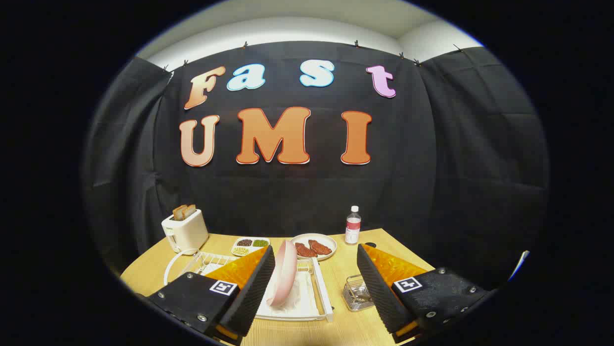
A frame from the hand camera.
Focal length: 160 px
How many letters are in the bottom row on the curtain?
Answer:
Three
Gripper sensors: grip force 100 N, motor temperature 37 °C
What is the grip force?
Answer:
100 N
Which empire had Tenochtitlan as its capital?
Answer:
Tenochtitlan was the capital of the Aztec Empire.
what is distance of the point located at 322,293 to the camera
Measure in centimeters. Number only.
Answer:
22.3
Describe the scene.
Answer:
A fisheye view shows a light wooden table with a toaster, a plate of food, a bottle and some other items on it. Two gripper fingers with black and orange parts reach in from the bottom. Behind the table, black curtains carry large colourful letters.
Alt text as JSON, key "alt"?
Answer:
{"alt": "Fisheye view of a gripper over a wooden table with food and kitchen items, in front of a black curtain with large letters"}
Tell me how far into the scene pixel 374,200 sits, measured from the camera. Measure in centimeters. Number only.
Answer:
76.5
